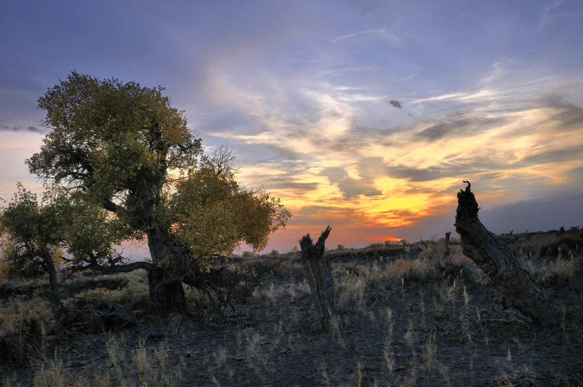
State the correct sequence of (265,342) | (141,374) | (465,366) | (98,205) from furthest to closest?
1. (98,205)
2. (265,342)
3. (141,374)
4. (465,366)

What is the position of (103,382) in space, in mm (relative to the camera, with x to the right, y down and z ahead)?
(-4380, 4420, 8656)

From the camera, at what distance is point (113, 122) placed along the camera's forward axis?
668 inches

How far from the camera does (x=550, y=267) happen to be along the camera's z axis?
15141 mm

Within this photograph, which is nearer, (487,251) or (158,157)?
(487,251)

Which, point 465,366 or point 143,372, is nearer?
point 465,366

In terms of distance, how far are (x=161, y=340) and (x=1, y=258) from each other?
10.5 meters

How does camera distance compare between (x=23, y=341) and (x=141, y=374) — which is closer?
(x=141, y=374)

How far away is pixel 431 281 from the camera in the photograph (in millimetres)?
15625

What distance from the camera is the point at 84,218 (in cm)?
1407

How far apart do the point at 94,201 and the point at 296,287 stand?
1112 cm

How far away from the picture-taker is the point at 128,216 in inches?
647

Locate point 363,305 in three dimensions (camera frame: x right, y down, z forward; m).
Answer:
(2.72, 4.25, 14.02)

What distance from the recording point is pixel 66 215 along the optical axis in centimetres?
1609

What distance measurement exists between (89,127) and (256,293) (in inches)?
458

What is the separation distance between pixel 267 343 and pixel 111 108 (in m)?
13.1

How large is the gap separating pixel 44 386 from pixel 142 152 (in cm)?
893

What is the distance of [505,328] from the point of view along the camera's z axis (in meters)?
9.59

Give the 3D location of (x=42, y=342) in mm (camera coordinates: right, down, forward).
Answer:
(-8309, 4967, 12367)

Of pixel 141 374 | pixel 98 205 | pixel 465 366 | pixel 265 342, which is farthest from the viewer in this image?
pixel 98 205

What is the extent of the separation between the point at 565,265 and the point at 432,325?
8.25 metres

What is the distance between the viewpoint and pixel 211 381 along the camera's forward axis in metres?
8.50

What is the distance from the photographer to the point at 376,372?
770 centimetres
